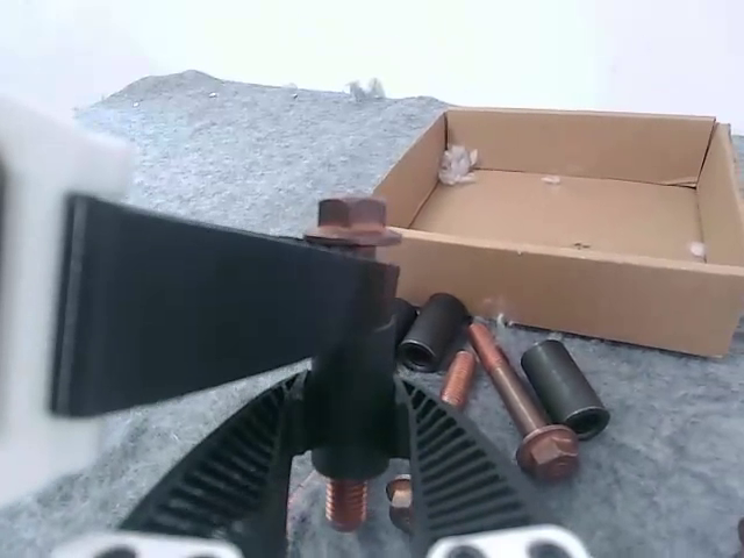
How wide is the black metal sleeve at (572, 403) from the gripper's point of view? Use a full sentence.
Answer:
A grasp on the black metal sleeve at (572, 403) requires a jaw opening of about 1.8 centimeters.
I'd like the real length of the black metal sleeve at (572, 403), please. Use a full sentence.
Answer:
Along its longest axis, the black metal sleeve at (572, 403) measures 3.7 centimeters.
